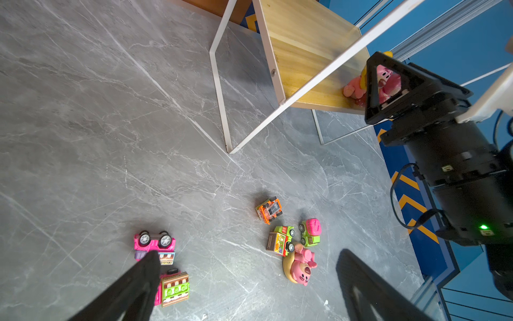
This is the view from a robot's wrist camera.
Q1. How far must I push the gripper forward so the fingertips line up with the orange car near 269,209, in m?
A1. 0.176 metres.

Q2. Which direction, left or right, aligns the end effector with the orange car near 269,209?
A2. Right.

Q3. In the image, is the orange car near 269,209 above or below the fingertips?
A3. Above.

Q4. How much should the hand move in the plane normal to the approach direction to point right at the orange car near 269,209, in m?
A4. Right by 0.036 metres / down by 0.124 metres.

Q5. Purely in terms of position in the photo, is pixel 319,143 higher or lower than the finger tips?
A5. Higher.

